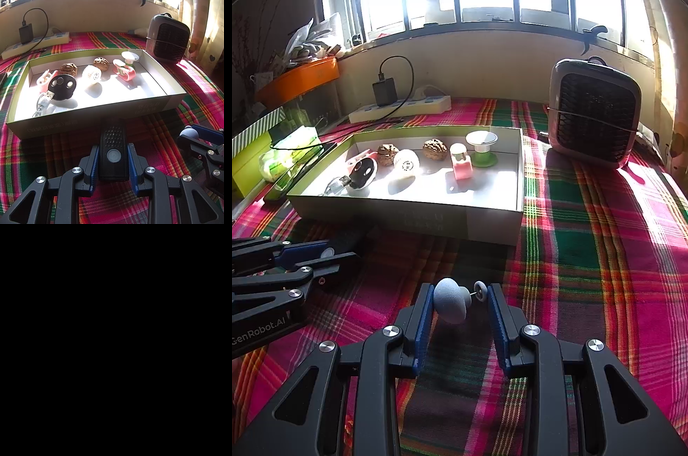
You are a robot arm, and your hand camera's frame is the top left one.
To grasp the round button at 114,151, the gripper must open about 0.013 m.
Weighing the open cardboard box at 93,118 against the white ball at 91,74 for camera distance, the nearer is the open cardboard box.
